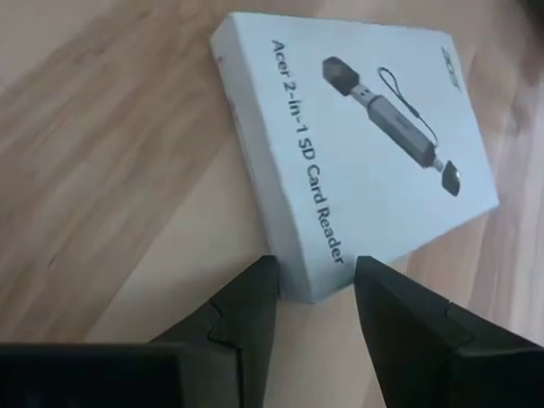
[INFO] camera depth of the white box located at column 371, row 147: 0.114 m
[INFO] straight-line distance the white box located at column 371, row 147 to the spot at column 484, row 202: 0.068 m
[INFO] the spot at column 64, row 353 distance to camera: 0.036 m
[INFO] foreground pick, the spot at column 500, row 65 vs the spot at column 484, row 202: the spot at column 484, row 202
